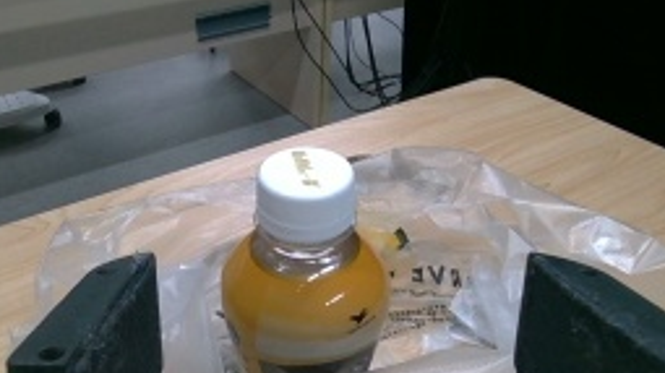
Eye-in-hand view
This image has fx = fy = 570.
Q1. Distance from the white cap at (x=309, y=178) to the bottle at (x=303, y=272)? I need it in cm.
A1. 2.9 cm

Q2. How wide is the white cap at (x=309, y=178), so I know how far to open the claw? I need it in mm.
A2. 29 mm

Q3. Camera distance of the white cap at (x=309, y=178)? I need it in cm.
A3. 16.7 cm

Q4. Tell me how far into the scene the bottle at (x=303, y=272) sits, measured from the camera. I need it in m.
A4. 0.176 m

